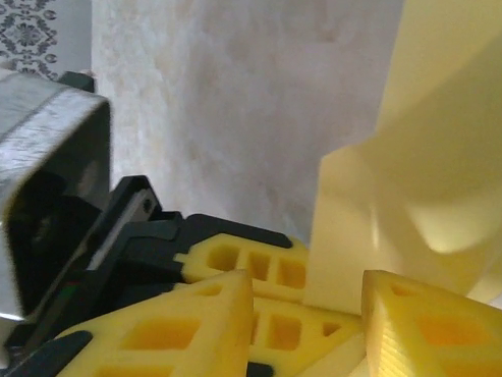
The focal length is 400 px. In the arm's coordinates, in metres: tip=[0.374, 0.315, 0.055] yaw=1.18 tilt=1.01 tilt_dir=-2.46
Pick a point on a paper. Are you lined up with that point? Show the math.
Paper: at (496, 152)
Spot straight below the gripper: (372, 270)
Error right in the image ≈ 0.030 m
Error up in the image ≈ 0.033 m
Image right, in the arm's axes = (cos(yaw), sin(yaw)) = (cos(1.18), sin(1.18)) = (0.381, 0.925)
Image up, in the arm's axes = (-sin(yaw), cos(yaw)) = (-0.925, 0.381)
Move = error right × image right + error up × image up = 0.030 × (0.381, 0.925) + 0.033 × (-0.925, 0.381) = (-0.019, 0.040) m
Target = tip + move = (0.374, 0.315) + (-0.019, 0.040) = (0.355, 0.355) m
Distance to move = √((-0.019)² + 0.040²) = 0.044 m
Lined up (within 0.02 m)? 0.044 ≥ 0.02, so no
